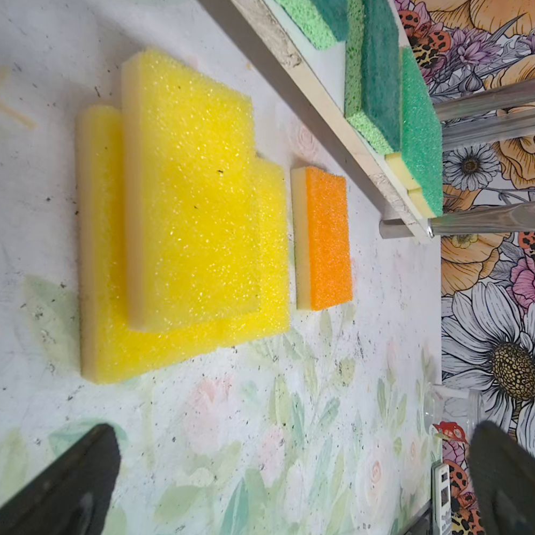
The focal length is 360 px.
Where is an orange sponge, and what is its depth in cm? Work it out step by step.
Position in the image: (327, 238)
Edges: (319, 169), (325, 308)
Size in pixels = sqrt((325 - 319)**2 + (308 - 169)**2) = 139 px
True size ~ 11.4 cm
Distance = focal length * true size / size in pixels = 360 * 11.4 / 139 = 29.5 cm
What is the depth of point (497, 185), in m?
0.849
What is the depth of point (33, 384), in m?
0.148
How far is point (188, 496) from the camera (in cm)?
20.7
